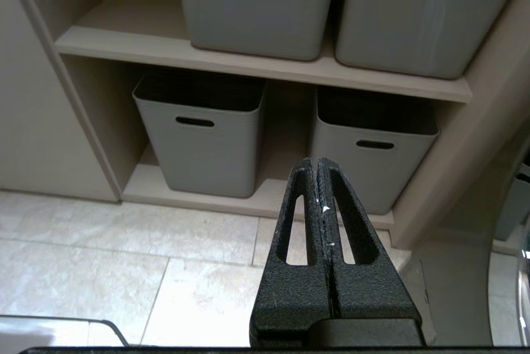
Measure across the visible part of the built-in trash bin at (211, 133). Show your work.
Actual size: about 23.9 cm
Opposite edges: (145, 125), (259, 139)
Size in the image = sqrt((259 - 145)^2 + (139 - 125)^2) = 115 px
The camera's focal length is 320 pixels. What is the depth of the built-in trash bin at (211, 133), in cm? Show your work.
Depth = focal length * actual size / size in the image = 320 * 23.9 / 115 = 66.5 cm
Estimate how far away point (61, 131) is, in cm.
64.4
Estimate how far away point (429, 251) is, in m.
0.67
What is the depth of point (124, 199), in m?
0.84
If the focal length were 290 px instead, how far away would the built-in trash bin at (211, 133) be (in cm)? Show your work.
Depth = focal length * actual size / size in the image = 290 * 23.9 / 115 = 60.3 cm
